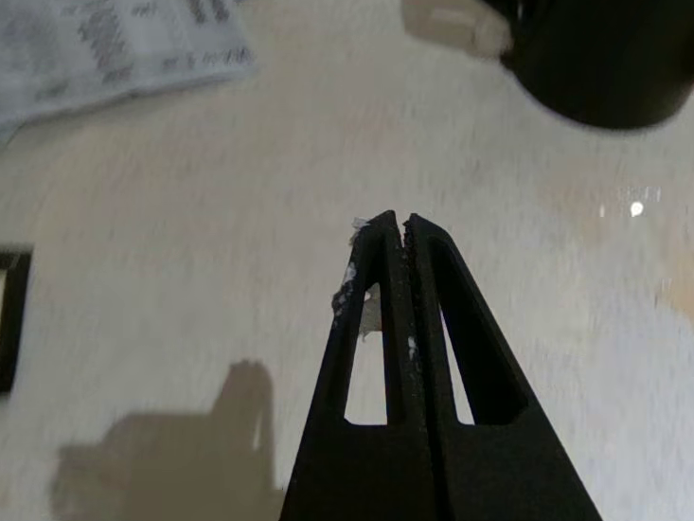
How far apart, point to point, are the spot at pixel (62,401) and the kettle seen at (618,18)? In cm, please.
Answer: 37.4
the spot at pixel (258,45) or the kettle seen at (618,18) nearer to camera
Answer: kettle seen at (618,18)
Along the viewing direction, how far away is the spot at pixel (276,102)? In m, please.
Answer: 0.420
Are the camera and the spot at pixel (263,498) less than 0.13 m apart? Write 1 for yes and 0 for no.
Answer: 0
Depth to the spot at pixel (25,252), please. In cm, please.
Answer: 35.6
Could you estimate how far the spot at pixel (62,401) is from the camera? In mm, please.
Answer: 320
